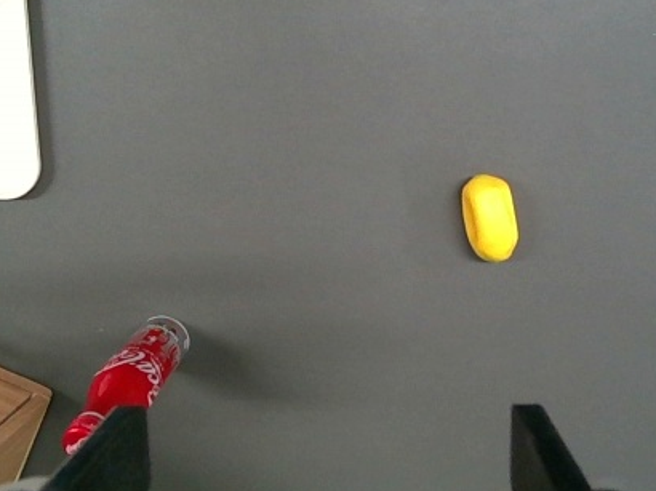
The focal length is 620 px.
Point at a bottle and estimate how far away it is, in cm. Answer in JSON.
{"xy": [132, 379], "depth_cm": 50.5}
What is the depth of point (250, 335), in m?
0.62
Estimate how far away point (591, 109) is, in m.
0.58
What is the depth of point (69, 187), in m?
0.59
